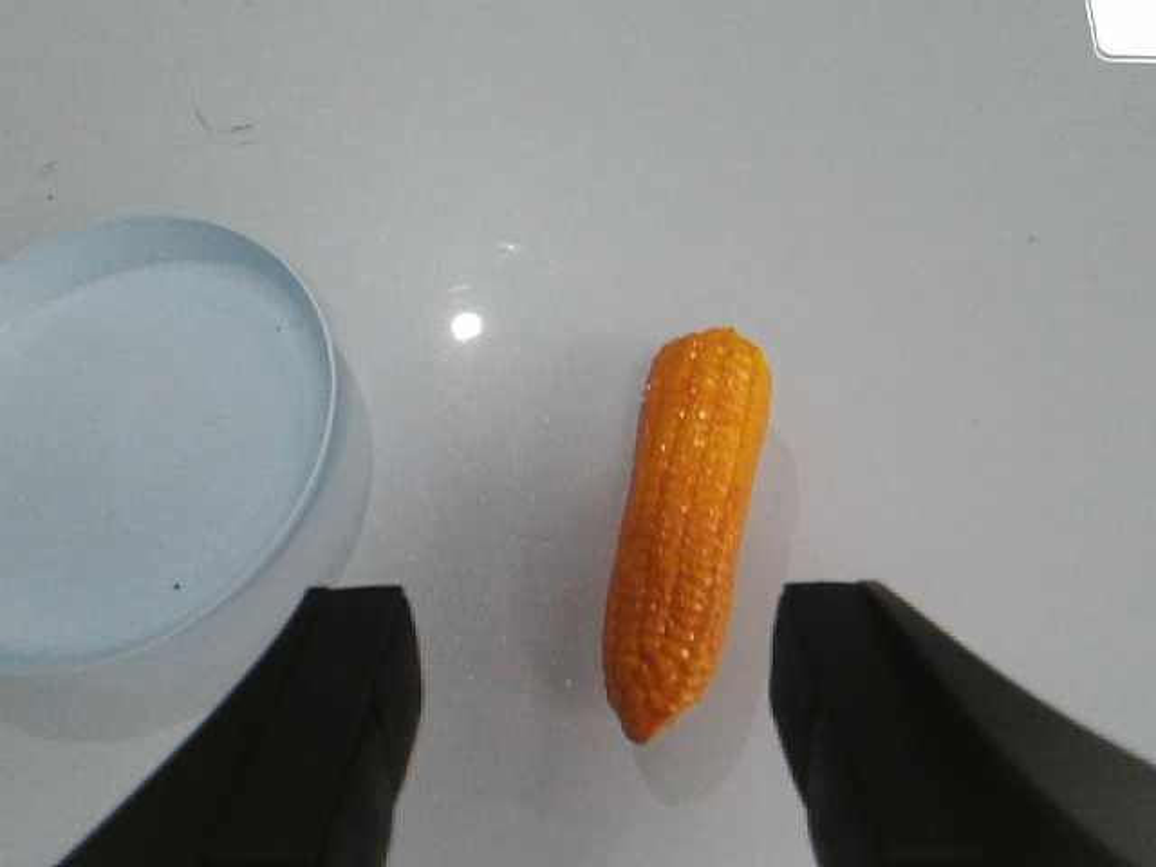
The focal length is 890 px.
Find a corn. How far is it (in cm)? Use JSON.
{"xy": [689, 530], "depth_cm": 27.9}
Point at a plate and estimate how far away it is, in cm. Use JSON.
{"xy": [154, 441], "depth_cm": 35.4}
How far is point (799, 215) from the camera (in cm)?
37.2
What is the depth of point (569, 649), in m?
0.307
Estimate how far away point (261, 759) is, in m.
0.081
